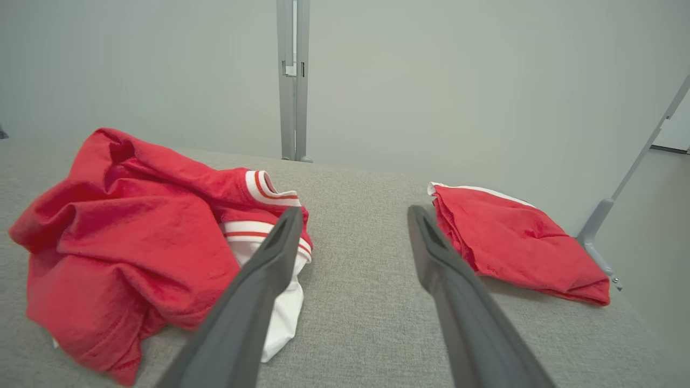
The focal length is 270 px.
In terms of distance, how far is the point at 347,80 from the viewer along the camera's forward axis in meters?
0.639

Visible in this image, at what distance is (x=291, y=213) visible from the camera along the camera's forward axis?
104 mm

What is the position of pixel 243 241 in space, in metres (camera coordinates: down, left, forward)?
(0.039, 0.082, 0.216)

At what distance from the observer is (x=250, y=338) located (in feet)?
0.216

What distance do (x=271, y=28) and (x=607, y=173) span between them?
1.006m

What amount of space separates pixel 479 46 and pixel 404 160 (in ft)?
1.045

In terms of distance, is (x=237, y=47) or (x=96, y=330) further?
(x=237, y=47)

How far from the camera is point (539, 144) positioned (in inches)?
27.69

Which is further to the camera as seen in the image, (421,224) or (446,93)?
(446,93)

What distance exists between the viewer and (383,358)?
197mm

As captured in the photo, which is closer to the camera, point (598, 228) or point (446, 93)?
point (446, 93)

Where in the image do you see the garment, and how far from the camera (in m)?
[130,242], 0.177 m

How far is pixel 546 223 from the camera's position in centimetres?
31.9

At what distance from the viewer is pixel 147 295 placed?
16.7 cm

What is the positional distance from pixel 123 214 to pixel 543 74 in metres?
0.818

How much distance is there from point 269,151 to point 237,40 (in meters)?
0.276

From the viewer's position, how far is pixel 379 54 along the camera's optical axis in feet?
1.992

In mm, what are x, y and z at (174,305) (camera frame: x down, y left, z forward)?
(73, 111, 169)
